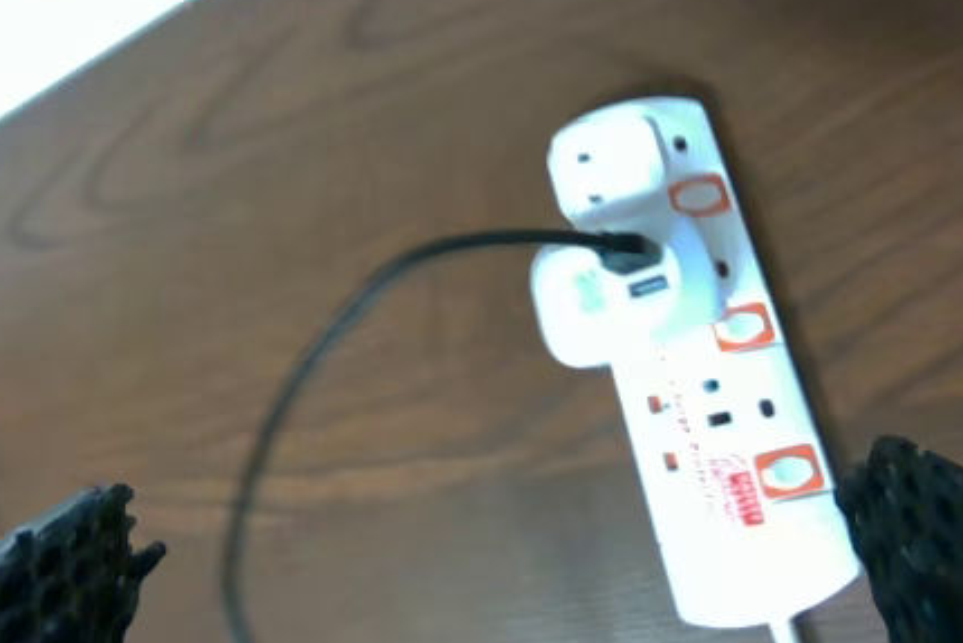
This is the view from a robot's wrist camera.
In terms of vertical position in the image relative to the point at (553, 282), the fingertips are further down.
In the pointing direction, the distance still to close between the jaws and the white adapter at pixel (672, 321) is 15.3 centimeters.
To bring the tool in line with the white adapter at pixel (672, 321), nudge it right.
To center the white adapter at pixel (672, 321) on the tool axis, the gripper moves 7.3 centimeters right and 5.6 centimeters down.
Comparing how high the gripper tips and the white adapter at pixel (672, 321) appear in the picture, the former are lower.
